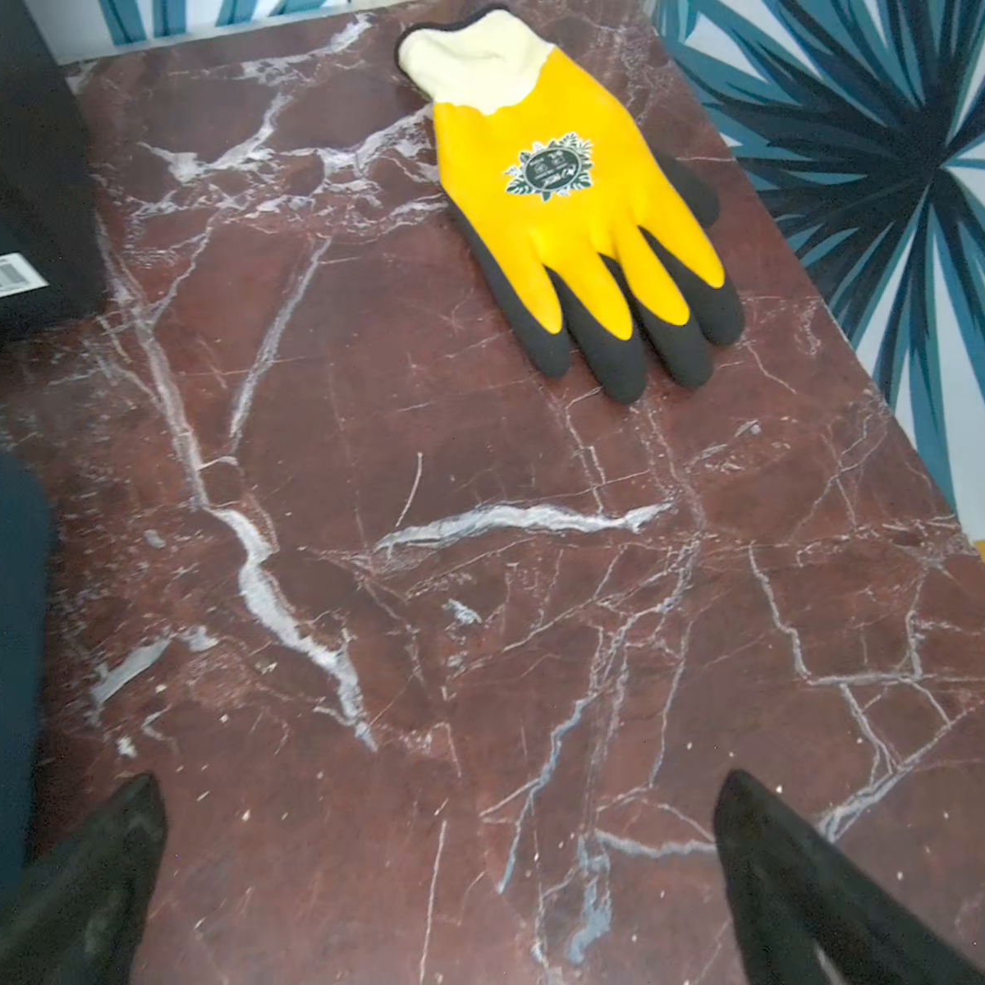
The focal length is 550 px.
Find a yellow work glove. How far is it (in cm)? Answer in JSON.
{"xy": [595, 254], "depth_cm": 26.6}
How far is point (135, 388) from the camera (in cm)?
26.3
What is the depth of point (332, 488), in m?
0.25
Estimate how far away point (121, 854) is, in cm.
8.1
